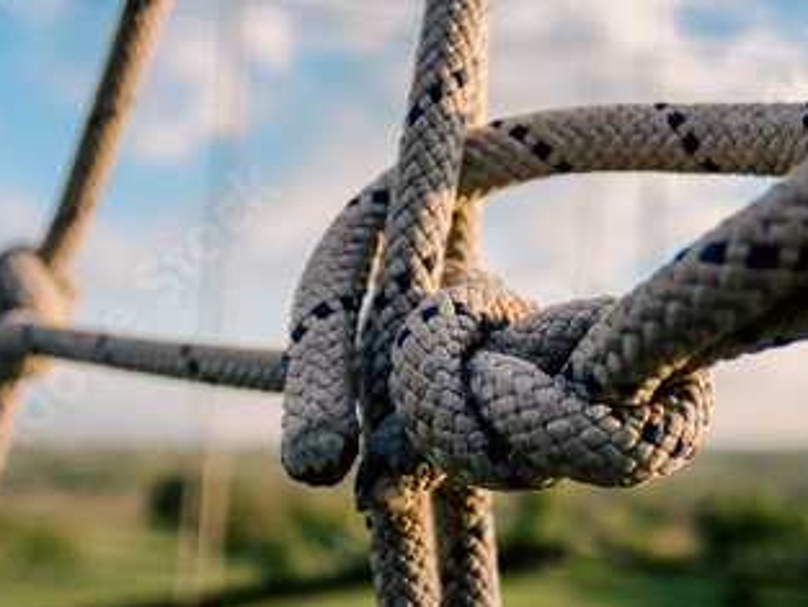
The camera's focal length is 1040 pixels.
Query: Which one is more distant from the lens: the knot at (530, 396) or the horizontal rope at (143, 355)? Reply in plain English.
Result: I'd go with the horizontal rope.
Query: How far does the knot at (530, 396) extend at its longest? Reply in plain English.
Result: Maybe 6.2 centimetres.
